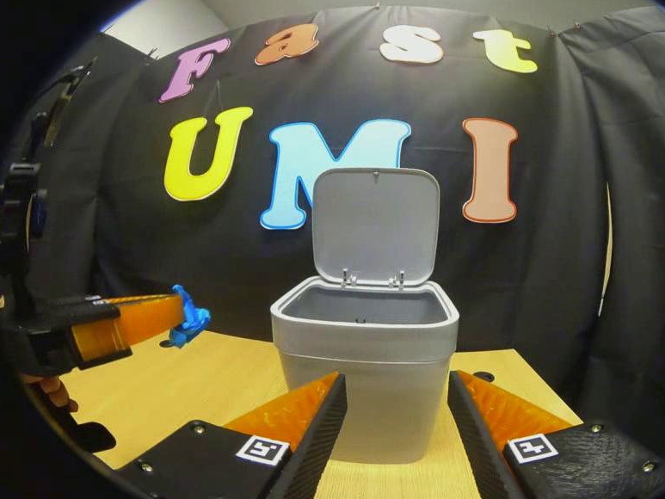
What is the depth value of pixel (360, 269) (m)? Number only.
Answer: 0.42
I want to know how far pixel (224, 147) is from the camera. (Unit: m) Number only.
Answer: 0.67
Tell me: pixel (560, 209) or pixel (360, 194), which is nearer the camera?
Answer: pixel (360, 194)
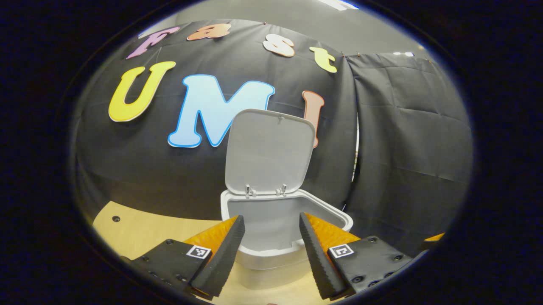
What is the depth value of pixel (204, 214) (m)? Number only.
Answer: 0.51
I want to know how far pixel (219, 197) is from the camera. (Unit: m) Number only.
Answer: 0.51
Tell me: pixel (204, 220) or pixel (353, 137), which is nearer the camera?
Answer: pixel (204, 220)
